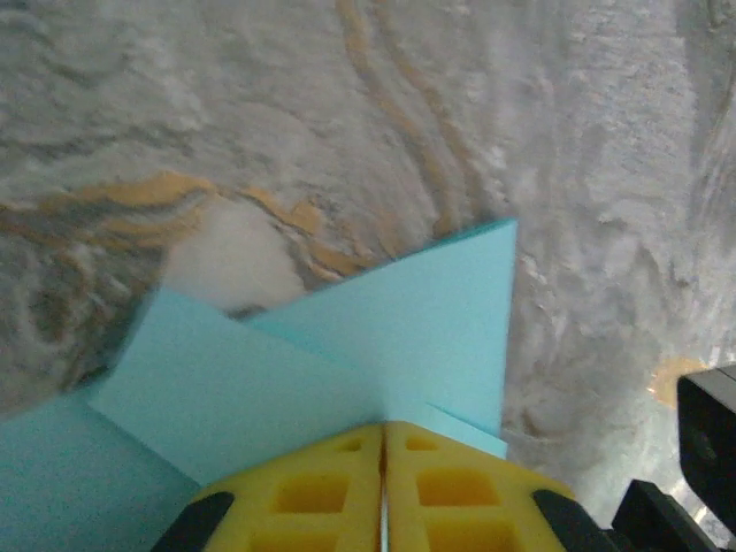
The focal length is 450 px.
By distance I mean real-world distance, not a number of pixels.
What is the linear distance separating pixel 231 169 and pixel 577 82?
0.276 feet

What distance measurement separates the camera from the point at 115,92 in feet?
0.154

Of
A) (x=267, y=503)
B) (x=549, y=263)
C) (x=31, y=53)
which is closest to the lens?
(x=31, y=53)

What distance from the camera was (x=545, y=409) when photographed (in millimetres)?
146

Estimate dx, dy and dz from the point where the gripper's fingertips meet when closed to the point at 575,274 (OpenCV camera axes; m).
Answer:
(0.057, -0.036, 0.038)

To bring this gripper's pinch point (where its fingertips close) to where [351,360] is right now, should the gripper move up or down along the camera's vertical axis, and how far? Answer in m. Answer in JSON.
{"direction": "up", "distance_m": 0.020}

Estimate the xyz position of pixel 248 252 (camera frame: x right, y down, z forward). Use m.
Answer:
(-0.017, -0.003, 0.062)

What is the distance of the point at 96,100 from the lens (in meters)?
0.046

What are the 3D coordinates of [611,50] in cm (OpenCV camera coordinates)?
(5.7, -5.4, 10.7)

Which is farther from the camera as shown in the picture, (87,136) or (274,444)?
(274,444)

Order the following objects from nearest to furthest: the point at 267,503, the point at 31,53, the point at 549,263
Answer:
the point at 31,53, the point at 267,503, the point at 549,263

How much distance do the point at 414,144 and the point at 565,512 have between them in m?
0.059

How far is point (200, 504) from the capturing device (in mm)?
61

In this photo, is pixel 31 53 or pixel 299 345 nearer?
pixel 31 53

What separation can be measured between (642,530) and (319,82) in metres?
0.190

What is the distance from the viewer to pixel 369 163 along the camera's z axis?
7.1cm

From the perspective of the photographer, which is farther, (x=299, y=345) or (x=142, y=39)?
(x=299, y=345)

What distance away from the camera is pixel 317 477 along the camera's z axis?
7.1 cm

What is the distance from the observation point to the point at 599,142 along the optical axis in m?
0.116

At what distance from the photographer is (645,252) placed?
16.3 centimetres

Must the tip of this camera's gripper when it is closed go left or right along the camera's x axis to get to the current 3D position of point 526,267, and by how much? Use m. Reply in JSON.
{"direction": "right", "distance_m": 0.036}

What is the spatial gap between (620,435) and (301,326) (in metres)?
0.204

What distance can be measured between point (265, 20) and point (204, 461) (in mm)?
60

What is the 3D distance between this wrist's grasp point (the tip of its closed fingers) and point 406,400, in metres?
0.011

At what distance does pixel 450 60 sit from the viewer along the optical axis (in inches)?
2.97

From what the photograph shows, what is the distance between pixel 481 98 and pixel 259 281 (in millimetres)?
53

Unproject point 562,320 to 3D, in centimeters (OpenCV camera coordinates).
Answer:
(5.6, 1.3, 13.4)
